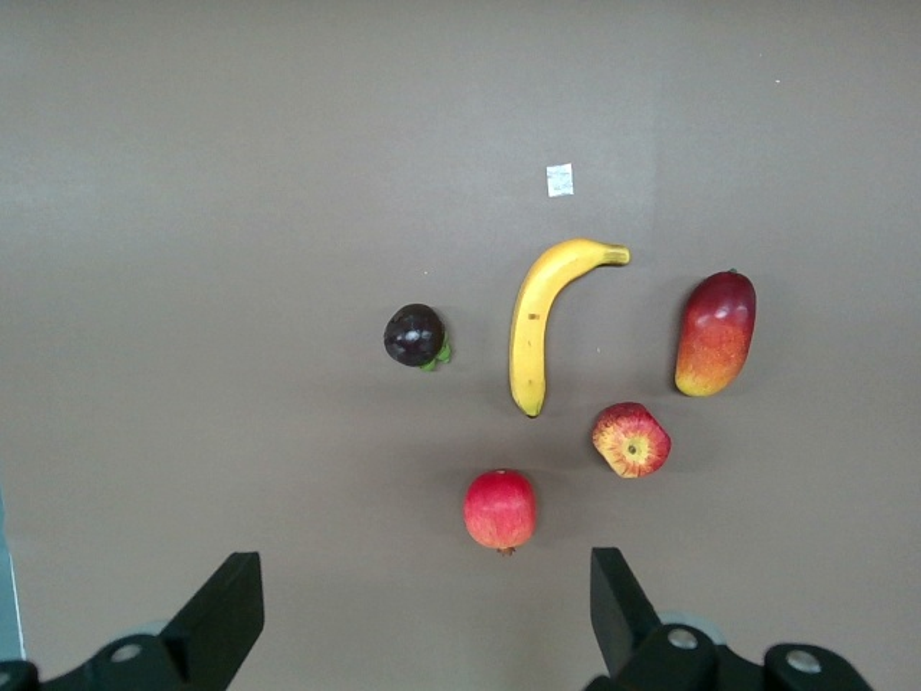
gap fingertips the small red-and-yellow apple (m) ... 0.399
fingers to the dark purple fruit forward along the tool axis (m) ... 0.384
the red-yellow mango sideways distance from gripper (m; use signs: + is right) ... 0.236
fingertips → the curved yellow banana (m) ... 0.396
